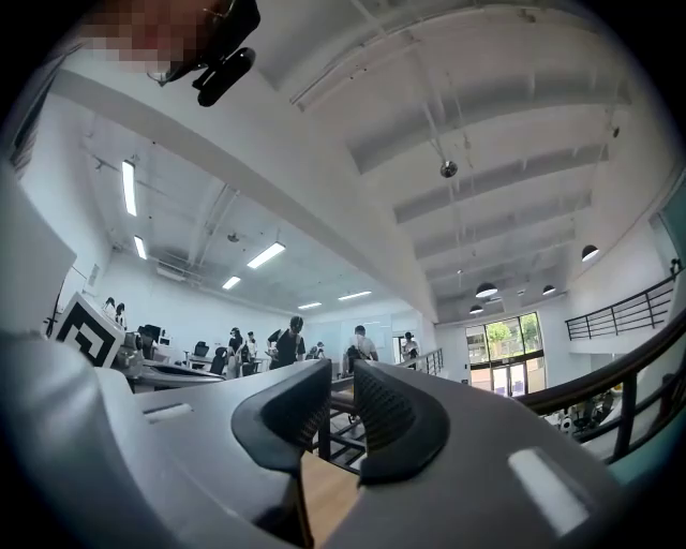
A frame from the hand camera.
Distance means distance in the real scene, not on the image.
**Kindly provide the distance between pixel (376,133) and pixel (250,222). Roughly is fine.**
Around 2.9 m.

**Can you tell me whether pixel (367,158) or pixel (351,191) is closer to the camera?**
Pixel (351,191), by the look of it.

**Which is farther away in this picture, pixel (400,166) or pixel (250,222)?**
I'd go with pixel (250,222).

